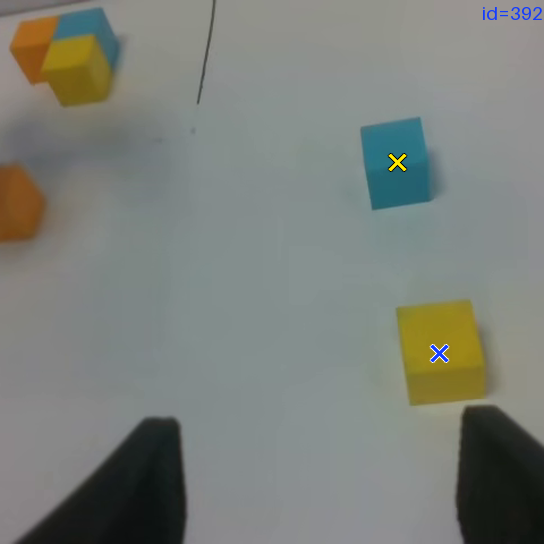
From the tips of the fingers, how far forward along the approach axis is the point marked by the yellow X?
About 0.326 m

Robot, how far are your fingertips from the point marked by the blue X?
About 0.246 m

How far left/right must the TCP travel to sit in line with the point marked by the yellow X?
Right: 0.066 m

